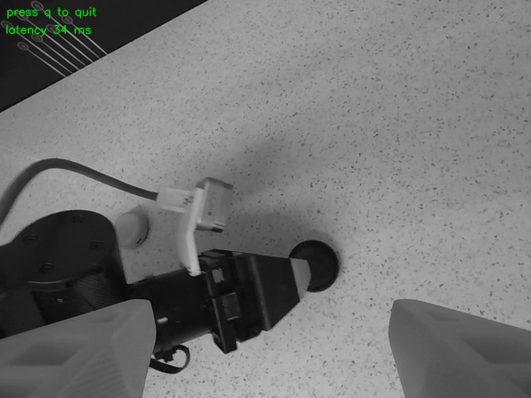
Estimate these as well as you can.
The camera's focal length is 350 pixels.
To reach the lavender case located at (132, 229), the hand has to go left.
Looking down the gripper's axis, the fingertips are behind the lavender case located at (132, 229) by 30.6cm.
